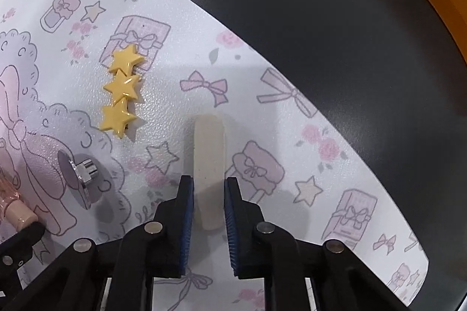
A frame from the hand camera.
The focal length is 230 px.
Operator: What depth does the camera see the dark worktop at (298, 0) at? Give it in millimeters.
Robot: about 141 mm
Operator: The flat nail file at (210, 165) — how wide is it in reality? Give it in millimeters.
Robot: about 18 mm
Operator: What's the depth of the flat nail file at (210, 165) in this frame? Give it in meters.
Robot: about 0.129 m
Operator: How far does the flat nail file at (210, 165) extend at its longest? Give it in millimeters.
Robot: about 69 mm
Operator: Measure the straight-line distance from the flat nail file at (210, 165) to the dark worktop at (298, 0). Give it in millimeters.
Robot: about 131 mm
